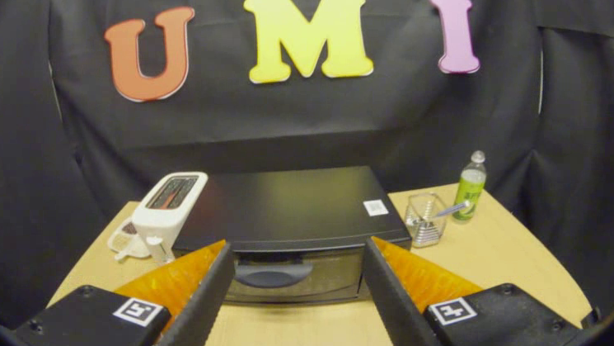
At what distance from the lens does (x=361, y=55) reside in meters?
0.636

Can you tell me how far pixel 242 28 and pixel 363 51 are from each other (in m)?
0.333

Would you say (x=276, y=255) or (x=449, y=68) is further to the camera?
(x=449, y=68)

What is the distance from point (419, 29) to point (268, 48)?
43.5 centimetres

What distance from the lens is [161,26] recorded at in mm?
556

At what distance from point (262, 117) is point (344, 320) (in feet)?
1.942

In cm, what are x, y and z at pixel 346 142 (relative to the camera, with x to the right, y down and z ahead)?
(11.2, -9.7, 74.2)

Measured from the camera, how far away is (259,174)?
20.26 inches

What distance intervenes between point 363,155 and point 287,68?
1.169 feet

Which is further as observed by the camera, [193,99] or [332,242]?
[193,99]

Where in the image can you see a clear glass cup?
(424, 219)

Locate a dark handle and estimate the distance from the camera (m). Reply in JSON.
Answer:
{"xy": [270, 276], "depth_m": 0.317}

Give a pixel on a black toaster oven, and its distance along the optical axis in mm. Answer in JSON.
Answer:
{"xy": [293, 216], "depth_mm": 392}

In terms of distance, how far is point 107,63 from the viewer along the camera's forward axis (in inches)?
22.68

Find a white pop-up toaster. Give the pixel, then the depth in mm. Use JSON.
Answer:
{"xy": [166, 209], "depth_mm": 452}

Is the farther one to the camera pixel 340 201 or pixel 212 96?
pixel 212 96

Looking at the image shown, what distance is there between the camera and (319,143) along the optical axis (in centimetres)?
73.8

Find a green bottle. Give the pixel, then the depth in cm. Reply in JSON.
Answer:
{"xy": [471, 187], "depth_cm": 51.8}

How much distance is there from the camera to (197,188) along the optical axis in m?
0.522

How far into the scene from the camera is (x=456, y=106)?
0.712 meters

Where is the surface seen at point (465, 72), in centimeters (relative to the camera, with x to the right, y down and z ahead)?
(49.3, -33.5, 65.4)

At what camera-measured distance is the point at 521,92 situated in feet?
2.260
